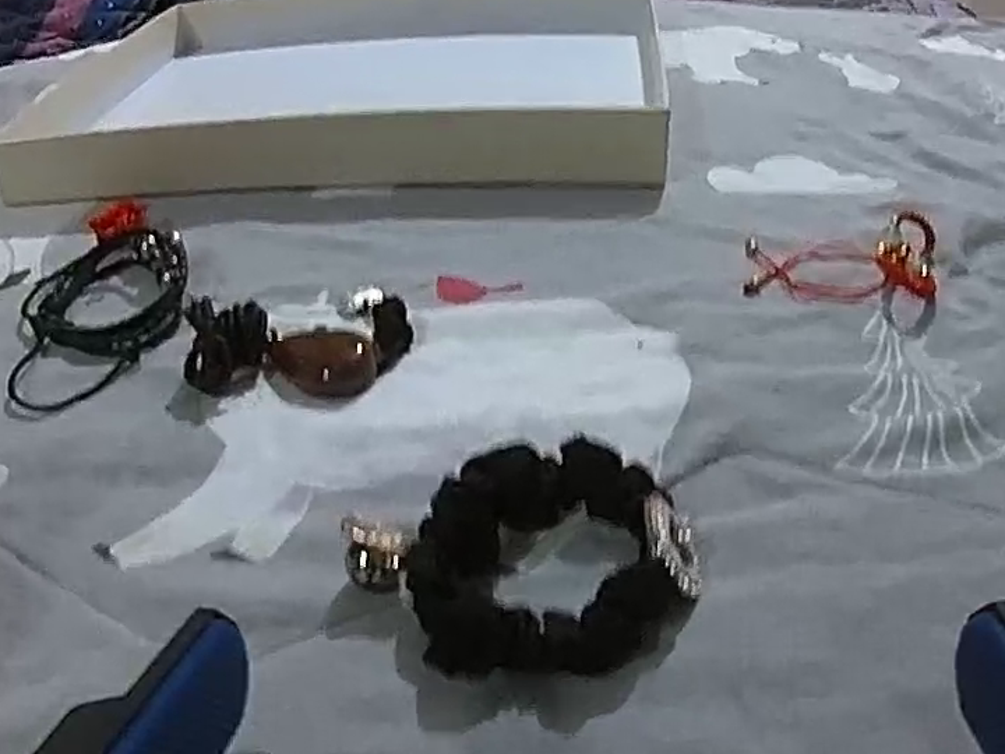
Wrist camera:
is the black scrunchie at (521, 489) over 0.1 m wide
No.

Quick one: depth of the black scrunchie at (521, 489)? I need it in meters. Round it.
0.20 m.

